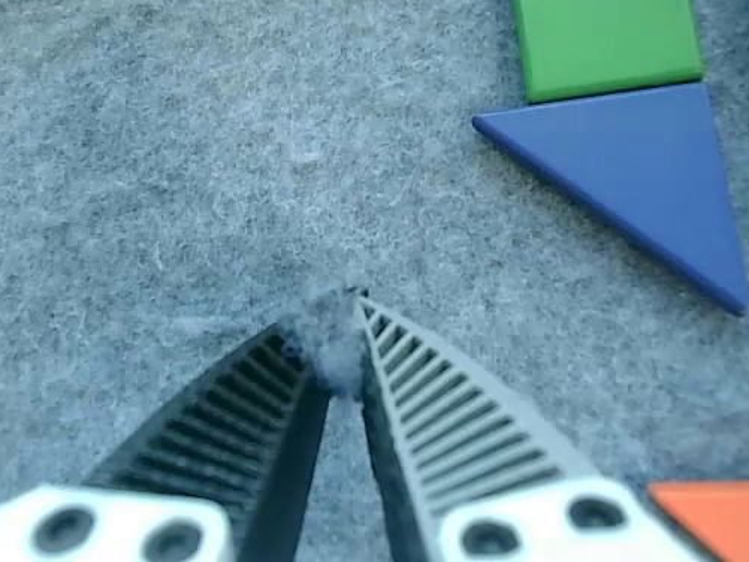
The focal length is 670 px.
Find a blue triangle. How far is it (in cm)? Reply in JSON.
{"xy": [637, 154], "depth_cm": 13.3}
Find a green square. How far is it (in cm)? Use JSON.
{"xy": [601, 5], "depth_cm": 14.0}
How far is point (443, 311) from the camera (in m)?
0.146
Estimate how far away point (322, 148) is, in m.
0.161
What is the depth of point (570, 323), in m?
0.139
